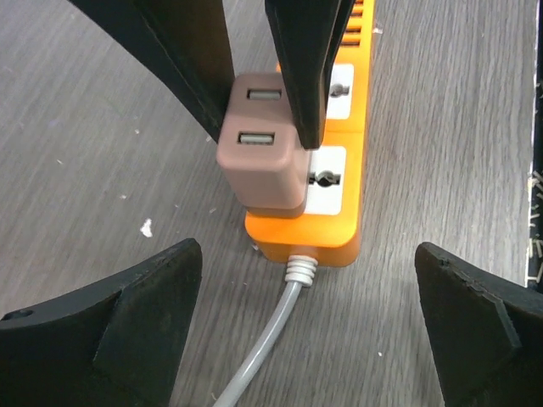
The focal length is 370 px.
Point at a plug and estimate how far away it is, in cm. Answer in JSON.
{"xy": [263, 157], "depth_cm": 11.7}
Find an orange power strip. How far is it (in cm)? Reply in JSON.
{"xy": [318, 235], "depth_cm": 14.8}
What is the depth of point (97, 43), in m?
0.266
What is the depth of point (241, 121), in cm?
12.2
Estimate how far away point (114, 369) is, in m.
0.084
